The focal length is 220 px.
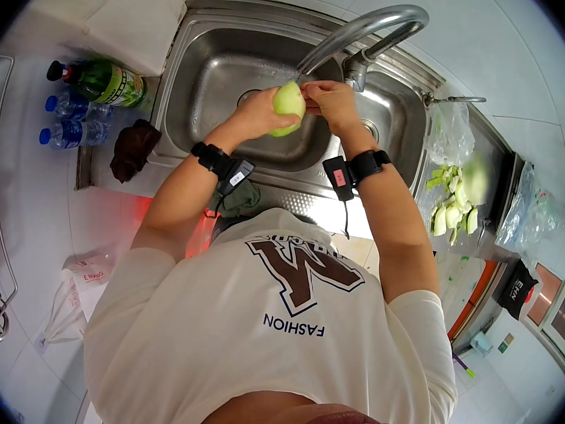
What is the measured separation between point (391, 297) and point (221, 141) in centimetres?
32.7

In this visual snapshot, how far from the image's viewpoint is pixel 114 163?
0.389 meters

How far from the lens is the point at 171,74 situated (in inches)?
15.04

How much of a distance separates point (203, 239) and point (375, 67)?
0.728 metres

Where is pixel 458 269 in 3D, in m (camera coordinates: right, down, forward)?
(1.181, 0.371, 1.053)

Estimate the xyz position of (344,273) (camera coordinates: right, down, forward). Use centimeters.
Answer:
(7.9, 7.8, 26.1)

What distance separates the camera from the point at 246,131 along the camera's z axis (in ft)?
1.043

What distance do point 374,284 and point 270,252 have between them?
145 millimetres

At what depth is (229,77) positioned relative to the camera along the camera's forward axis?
56.9 centimetres

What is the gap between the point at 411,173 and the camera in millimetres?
599

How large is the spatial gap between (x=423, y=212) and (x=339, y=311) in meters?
0.536

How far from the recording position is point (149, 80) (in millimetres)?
428

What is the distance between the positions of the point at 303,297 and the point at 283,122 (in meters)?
0.270

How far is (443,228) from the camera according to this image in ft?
1.841

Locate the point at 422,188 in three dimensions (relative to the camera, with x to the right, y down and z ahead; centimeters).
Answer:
(41.9, -7.4, 54.7)

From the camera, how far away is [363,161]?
30.0 cm

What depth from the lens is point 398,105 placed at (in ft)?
1.873
